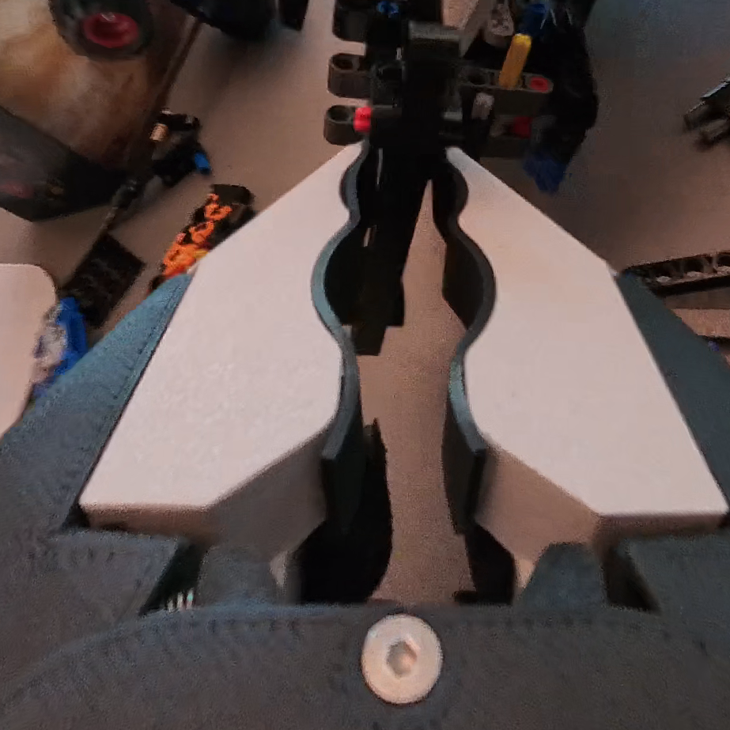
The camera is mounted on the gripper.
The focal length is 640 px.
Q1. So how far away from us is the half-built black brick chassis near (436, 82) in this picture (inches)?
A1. 4.0 inches

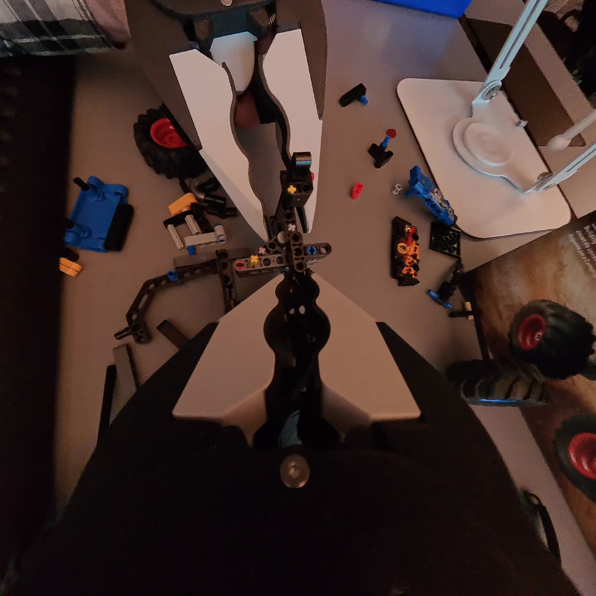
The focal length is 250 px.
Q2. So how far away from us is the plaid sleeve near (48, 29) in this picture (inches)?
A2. 7.1 inches

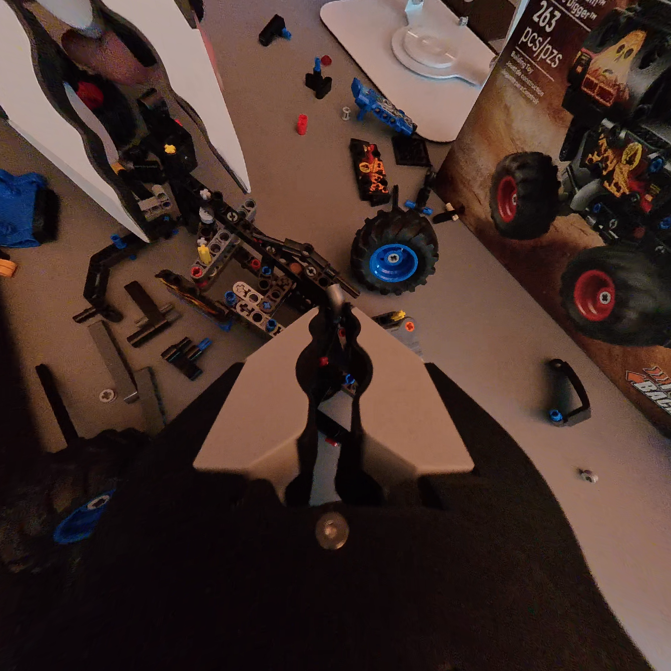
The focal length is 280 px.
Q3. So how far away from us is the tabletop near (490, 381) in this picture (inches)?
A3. 7.8 inches

